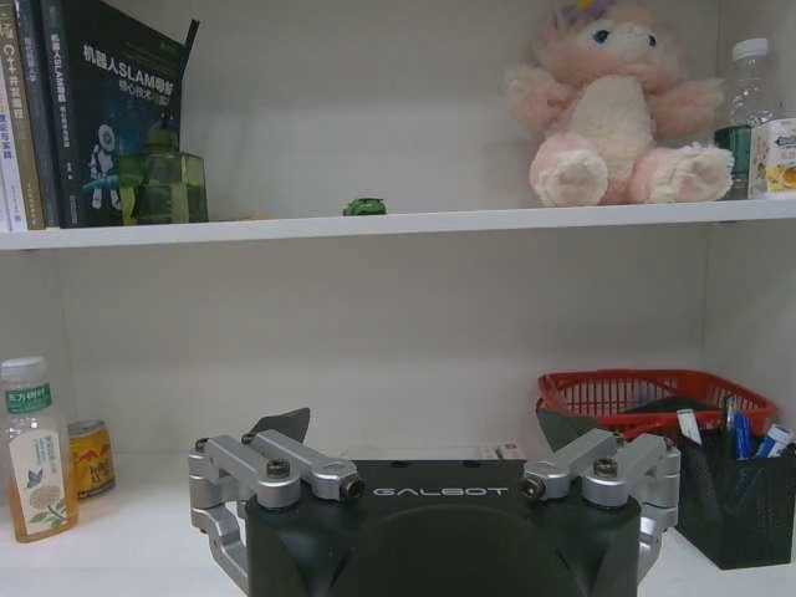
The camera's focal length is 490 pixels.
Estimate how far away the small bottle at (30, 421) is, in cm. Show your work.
Real span ≈ 20.7 cm
Edge pixels: (20, 358), (49, 536)
Span in the image = √((49 − 20)² + (536 − 358)²) = 180 px
Distance = focal length × real span / span in the image = 490 × 20.7 / 180 = 56.4 cm
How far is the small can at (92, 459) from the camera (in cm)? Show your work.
Real span ≈ 9.8 cm
Edge pixels: (87, 420), (97, 494)
Span in the image = √((97 − 87)² + (494 − 420)²) = 75 px
Distance = focal length × real span / span in the image = 490 × 9.8 / 75 = 64.0 cm
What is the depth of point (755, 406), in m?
0.594
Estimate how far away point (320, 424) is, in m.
0.757
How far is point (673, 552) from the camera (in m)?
0.490
